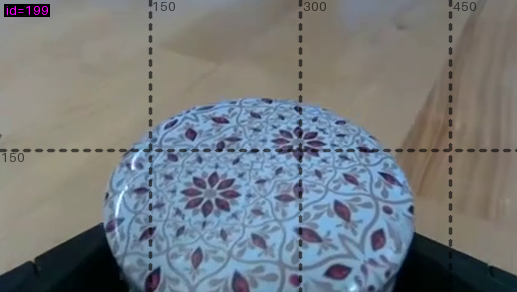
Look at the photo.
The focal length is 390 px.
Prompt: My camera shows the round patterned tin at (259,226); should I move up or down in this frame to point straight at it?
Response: Up

